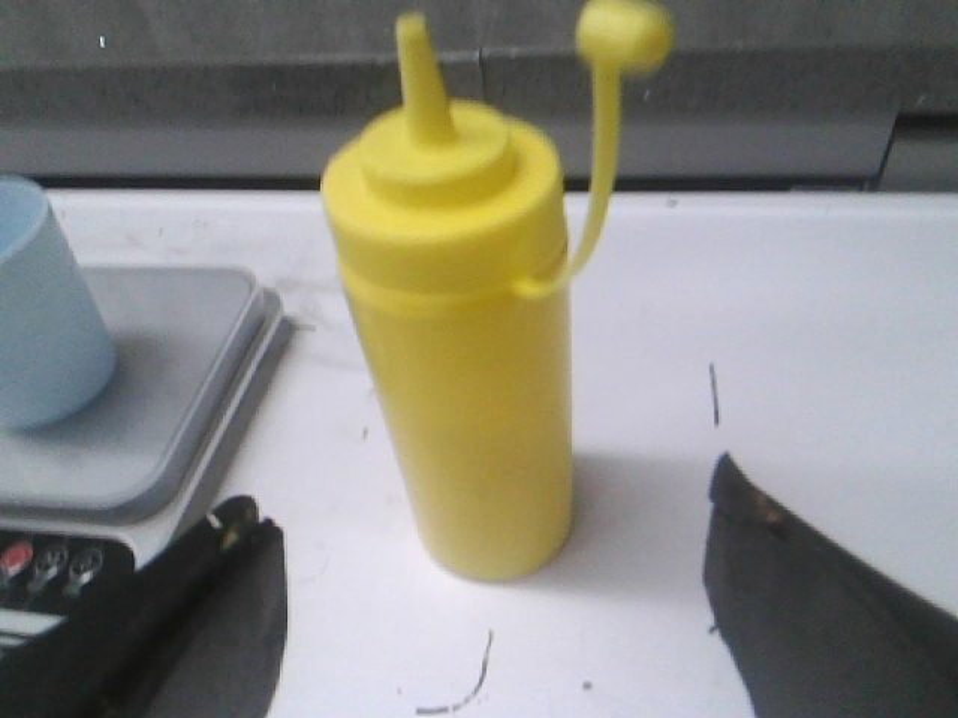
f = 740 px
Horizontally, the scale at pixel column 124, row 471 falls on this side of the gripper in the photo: left
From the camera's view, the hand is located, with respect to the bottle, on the right.
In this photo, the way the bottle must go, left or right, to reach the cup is left.
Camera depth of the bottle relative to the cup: closer.
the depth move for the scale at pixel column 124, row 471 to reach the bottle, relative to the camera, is closer
